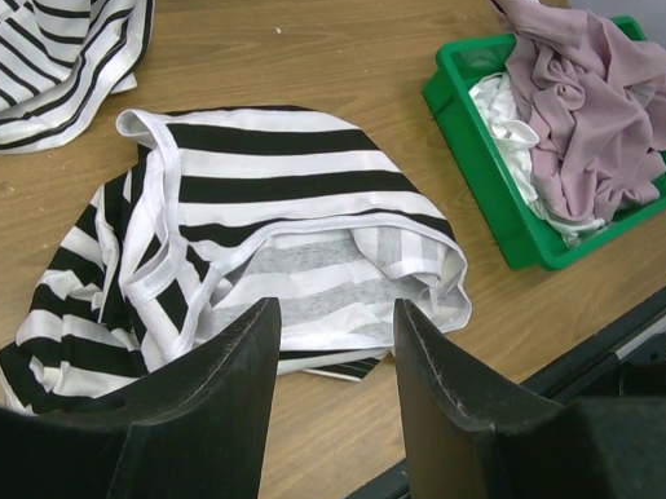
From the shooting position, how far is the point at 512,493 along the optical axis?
0.044 m

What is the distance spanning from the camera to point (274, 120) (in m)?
0.404

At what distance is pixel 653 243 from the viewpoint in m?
0.634

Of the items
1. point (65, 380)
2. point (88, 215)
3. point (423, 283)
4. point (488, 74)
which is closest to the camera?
point (65, 380)

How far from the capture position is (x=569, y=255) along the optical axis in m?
0.474

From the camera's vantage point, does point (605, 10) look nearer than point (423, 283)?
No

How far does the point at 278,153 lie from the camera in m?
0.398

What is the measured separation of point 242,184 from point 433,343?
300 mm

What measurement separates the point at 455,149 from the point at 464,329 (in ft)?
0.617

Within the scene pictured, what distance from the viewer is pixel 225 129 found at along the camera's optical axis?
38.4 centimetres

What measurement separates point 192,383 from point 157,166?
29.3 centimetres

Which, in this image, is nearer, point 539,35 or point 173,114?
point 173,114

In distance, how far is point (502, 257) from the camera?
1.716ft

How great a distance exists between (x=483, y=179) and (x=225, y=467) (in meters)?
0.466

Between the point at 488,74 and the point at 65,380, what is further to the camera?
the point at 488,74

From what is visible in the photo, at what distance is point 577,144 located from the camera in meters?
0.544

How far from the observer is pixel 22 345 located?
31.1cm

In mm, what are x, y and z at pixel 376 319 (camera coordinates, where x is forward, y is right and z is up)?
(383, 34, -53)

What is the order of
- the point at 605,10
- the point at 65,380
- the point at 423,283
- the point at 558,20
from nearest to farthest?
the point at 65,380 → the point at 423,283 → the point at 558,20 → the point at 605,10

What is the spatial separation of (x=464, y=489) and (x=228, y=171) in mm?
348

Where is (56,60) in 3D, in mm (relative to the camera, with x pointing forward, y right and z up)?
(381, -205, 140)

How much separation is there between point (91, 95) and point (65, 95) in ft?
0.087

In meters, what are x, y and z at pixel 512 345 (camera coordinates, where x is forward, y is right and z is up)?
(0.495, 0.179, -0.096)
